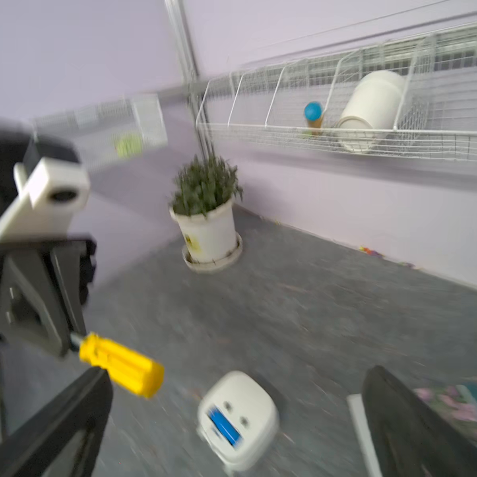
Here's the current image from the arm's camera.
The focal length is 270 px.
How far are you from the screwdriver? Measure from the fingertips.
Approximately 7.2cm.
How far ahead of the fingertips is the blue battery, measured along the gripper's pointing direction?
The blue battery: 14.2cm.
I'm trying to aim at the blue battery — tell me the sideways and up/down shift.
Approximately 1.3cm to the left and 28.1cm down.
